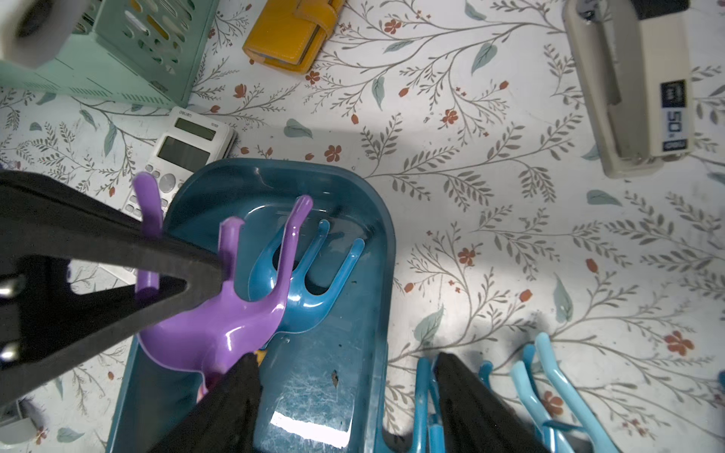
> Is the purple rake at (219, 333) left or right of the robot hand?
Left, as far as I can tell.
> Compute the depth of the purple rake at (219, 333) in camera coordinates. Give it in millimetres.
It's roughly 136 millimetres from the lens.
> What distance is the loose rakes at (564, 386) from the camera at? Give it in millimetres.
I'd estimate 175 millimetres.
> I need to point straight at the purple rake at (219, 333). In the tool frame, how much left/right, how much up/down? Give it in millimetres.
It's 71 millimetres left and 23 millimetres down.
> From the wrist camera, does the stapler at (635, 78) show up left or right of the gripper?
Looks like right.
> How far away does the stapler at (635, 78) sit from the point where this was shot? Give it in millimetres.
I'd estimate 167 millimetres.
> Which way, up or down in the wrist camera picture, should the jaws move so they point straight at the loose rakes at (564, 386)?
Nudge it down.
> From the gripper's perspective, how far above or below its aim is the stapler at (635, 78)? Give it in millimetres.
Nudge it 92 millimetres up.
